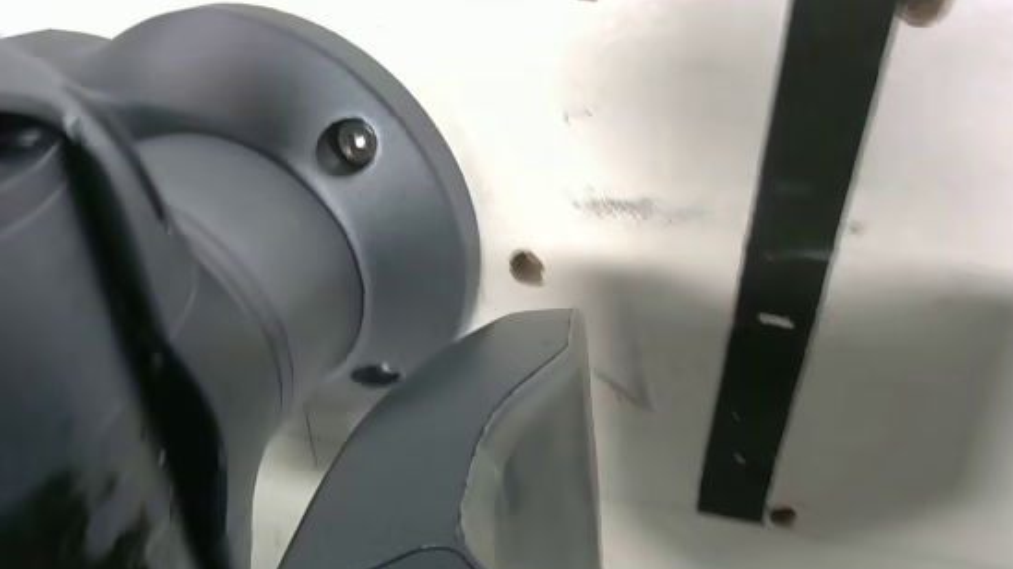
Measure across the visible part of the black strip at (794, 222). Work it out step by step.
True size ~ 1.9 cm
Edges: (754, 215), (841, 232)
Size in pixels = sqrt((841 - 754)**2 + (232 - 215)**2) = 89 px
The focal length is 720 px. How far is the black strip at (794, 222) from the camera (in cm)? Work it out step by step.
Depth = focal length * true size / size in pixels = 720 * 1.9 / 89 = 15.4 cm
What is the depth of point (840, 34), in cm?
13.8
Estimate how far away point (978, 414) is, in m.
0.178
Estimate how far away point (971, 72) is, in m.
0.137
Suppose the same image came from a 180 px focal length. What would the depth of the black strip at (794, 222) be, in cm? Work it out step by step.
Depth = focal length * true size / size in pixels = 180 * 1.9 / 89 = 3.8 cm
